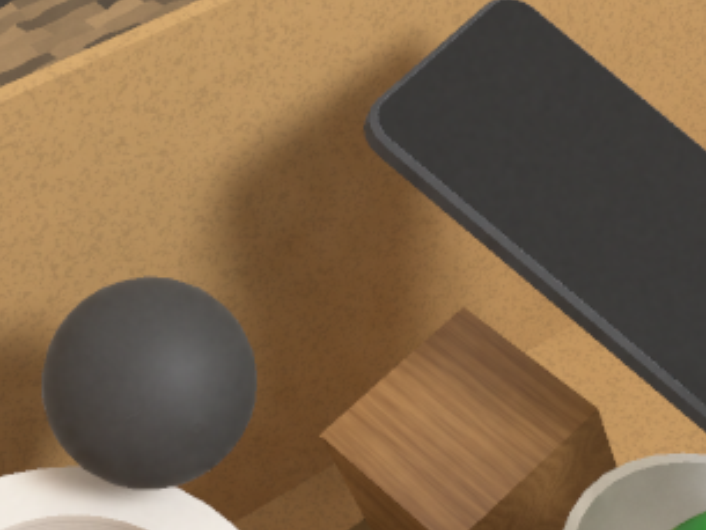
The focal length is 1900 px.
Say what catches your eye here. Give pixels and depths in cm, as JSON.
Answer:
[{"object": "phone", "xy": [623, 225], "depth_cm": 51.5}, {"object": "ball", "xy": [149, 383], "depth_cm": 47.8}, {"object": "cube", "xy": [473, 468], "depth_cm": 53.1}]

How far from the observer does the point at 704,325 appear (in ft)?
1.657

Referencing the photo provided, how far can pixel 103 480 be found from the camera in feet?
1.685

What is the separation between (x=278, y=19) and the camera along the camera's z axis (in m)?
0.547

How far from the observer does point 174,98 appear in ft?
1.776

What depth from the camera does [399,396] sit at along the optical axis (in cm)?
55.3

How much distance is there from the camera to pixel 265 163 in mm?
578

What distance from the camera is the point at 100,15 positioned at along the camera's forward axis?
2.199 meters

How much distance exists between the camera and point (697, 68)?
2.236 ft
